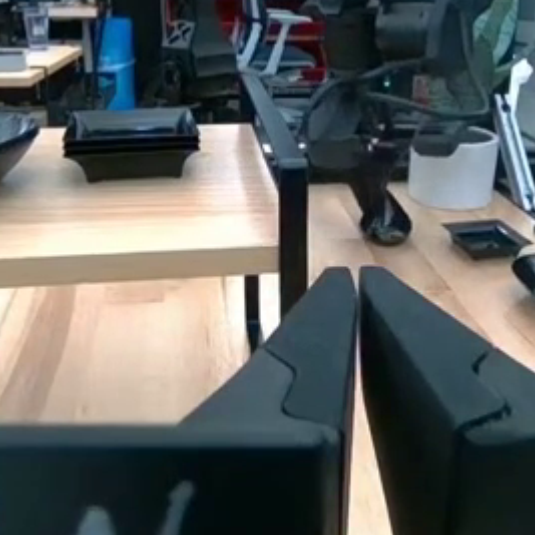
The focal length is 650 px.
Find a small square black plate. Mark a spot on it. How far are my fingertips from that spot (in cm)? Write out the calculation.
Where the fingertips would meet: at (360, 303), depth: about 11.0 cm
Small square black plate: at (487, 241), depth: about 59.9 cm
Ahead = object depth - fingertip depth = 59.9 - 11.0 = 48.9 cm
Right of the fingertips: about 16.3 cm
Down from the fingertips: about 2.9 cm
Straight-line distance = sqrt(ahead^2 + right^2 + down^2) = sqrt(48.9^2 + 16.3^2 + 2.9^2) = 51.6 cm
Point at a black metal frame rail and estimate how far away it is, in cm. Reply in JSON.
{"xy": [287, 163], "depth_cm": 23.3}
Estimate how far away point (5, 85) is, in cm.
178.1
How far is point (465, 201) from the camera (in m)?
0.693
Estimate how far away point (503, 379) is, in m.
0.067
